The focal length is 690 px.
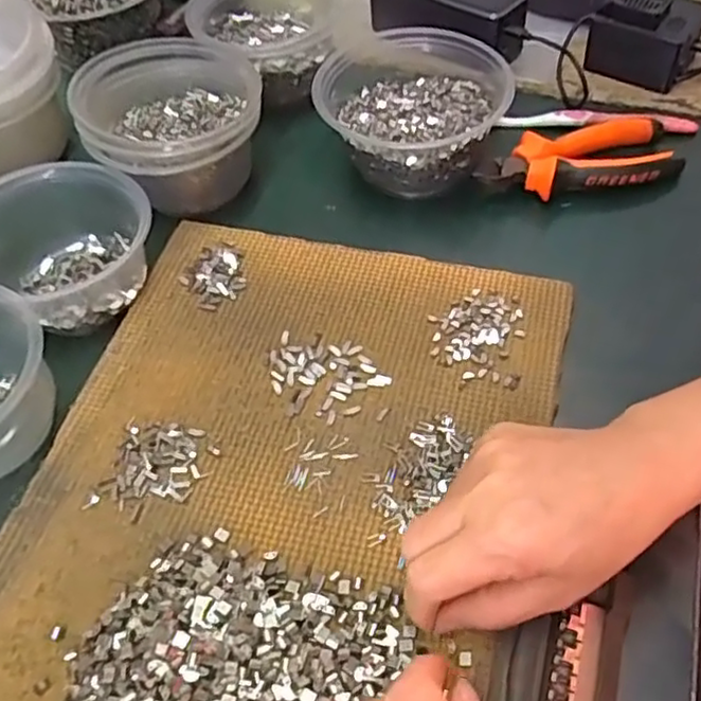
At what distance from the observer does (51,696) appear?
32.2 cm

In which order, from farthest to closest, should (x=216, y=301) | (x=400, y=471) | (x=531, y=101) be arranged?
(x=531, y=101), (x=216, y=301), (x=400, y=471)

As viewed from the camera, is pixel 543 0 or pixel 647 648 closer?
pixel 647 648

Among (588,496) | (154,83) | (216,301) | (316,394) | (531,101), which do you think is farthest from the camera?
(531,101)

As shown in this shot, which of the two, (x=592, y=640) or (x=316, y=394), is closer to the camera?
(x=592, y=640)

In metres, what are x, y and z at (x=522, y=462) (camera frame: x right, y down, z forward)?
(0.074, 0.048, 0.284)

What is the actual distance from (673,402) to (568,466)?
6.7cm

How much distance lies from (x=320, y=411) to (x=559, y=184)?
9.43 inches

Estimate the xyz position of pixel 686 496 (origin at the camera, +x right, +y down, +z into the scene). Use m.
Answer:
(0.145, 0.063, 0.277)

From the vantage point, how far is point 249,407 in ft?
1.323

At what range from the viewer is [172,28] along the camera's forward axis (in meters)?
0.608

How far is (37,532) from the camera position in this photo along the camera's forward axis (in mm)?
372

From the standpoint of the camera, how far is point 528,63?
0.563 meters

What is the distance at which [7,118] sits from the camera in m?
0.516

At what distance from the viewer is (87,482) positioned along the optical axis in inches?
15.12

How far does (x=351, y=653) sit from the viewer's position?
0.307 metres

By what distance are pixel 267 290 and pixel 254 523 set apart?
0.520 feet

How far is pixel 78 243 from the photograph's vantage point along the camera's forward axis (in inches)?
19.49

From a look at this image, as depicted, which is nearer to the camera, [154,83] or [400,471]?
[400,471]

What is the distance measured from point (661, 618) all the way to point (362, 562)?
0.148 metres

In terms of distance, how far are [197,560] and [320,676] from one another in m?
0.086

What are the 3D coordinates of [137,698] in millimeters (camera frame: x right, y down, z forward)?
(-88, 148, 301)

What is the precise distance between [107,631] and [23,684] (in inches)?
1.68
